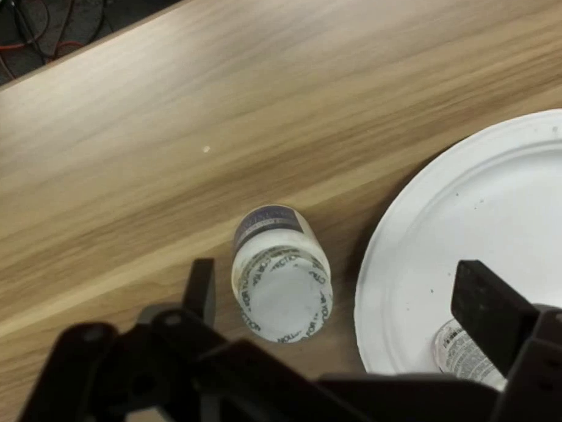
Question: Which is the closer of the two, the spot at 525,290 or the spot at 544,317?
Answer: Closer: the spot at 544,317

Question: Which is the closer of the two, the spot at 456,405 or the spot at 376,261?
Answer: Closer: the spot at 456,405

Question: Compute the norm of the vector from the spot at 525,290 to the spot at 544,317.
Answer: It's about 183 millimeters.

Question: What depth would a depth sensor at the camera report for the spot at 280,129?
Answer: Approximately 252 millimeters.

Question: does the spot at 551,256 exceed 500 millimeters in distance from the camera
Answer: No.

